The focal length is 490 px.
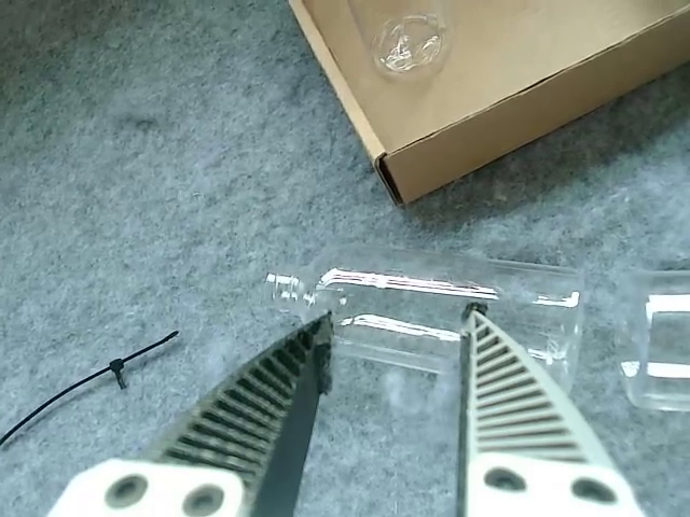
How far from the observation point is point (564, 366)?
172mm

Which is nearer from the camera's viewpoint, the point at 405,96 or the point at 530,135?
the point at 530,135

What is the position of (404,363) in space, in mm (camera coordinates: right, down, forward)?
(23, 41, 189)

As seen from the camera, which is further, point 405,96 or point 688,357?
point 405,96

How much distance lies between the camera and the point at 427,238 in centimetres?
20.2

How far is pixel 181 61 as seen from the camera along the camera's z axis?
282 mm

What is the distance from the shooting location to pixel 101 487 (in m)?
0.075

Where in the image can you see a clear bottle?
(431, 312)

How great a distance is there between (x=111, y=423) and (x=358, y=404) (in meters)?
0.117

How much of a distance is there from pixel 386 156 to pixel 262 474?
11.7 cm

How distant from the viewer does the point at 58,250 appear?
0.266 m

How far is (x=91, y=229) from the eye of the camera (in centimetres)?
26.3

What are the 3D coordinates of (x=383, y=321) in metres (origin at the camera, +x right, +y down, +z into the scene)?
(0.015, 0.026, 0.197)

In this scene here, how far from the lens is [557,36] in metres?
0.212

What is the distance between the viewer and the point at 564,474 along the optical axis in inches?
2.88

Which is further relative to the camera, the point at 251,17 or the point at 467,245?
the point at 251,17

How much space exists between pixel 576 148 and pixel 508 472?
15.8cm

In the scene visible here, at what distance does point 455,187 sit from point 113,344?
176 mm
